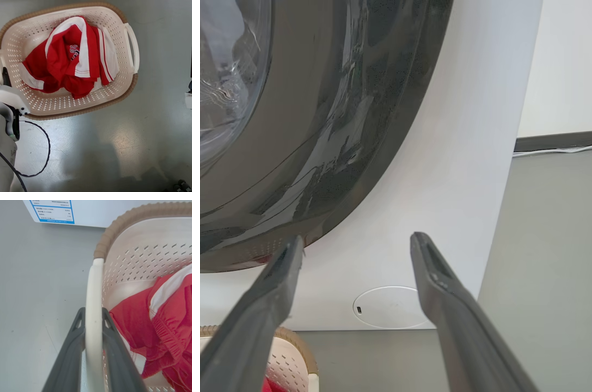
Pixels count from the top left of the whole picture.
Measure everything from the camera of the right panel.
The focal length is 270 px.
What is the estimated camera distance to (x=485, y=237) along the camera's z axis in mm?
262

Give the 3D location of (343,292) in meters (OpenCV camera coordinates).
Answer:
(-0.062, 0.115, 0.310)

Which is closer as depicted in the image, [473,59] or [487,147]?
[473,59]

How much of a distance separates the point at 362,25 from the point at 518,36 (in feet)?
0.32

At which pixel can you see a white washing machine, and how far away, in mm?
(450, 164), 210 mm

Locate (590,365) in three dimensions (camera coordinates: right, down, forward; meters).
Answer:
(0.257, 0.225, 0.380)

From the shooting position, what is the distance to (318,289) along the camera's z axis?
1.002ft

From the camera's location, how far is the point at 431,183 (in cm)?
21.9

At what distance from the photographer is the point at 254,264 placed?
0.22 m

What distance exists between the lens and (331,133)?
0.15 m

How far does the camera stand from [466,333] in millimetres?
68

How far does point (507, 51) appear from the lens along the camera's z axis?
6.57 inches

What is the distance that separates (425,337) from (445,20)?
403mm

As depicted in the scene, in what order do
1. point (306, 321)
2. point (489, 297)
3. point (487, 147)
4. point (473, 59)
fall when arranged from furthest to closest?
1. point (489, 297)
2. point (306, 321)
3. point (487, 147)
4. point (473, 59)

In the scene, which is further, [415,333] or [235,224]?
[415,333]

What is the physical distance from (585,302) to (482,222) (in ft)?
1.09

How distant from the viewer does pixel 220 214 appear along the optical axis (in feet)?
0.65

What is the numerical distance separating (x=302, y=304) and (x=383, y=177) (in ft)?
0.73
